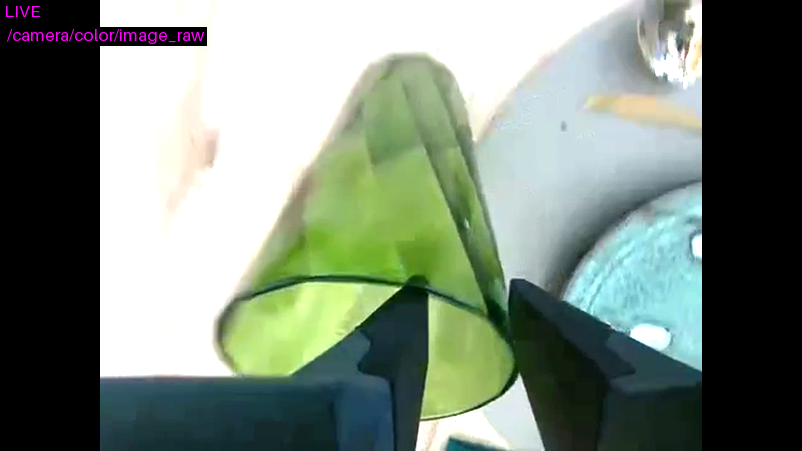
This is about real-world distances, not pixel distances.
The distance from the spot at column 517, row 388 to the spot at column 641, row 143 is one hundred eighty-nine millimetres.
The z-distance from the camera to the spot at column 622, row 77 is two hundred thirty-four millimetres.
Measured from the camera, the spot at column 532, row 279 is two hundred sixty-seven millimetres away.
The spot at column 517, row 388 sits two hundred eighty-seven millimetres from the camera.
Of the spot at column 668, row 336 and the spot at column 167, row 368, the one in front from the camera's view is the spot at column 668, row 336.
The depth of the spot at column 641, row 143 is two hundred forty-two millimetres.
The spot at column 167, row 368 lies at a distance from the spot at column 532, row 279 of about two hundred sixty-four millimetres.
